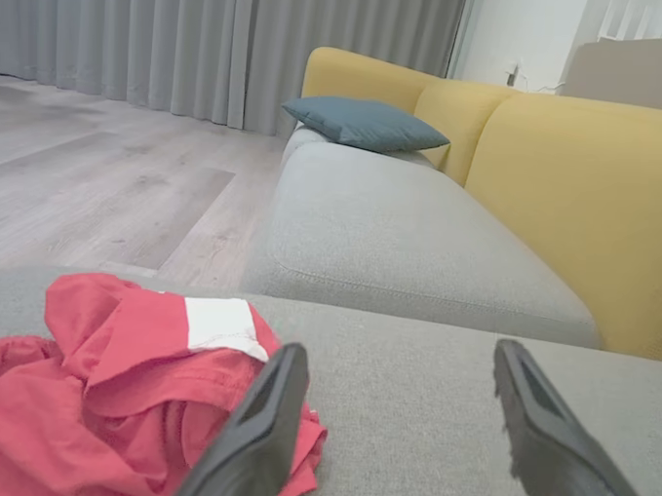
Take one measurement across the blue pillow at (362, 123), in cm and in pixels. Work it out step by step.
Actual size ≈ 63.8 cm
Endpoints: (284, 108), (448, 141)
Apparent size = sqrt((448 - 284)^2 + (141 - 108)^2) = 167 px
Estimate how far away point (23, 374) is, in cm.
23.0
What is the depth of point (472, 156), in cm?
170.3
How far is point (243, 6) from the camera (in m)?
3.12
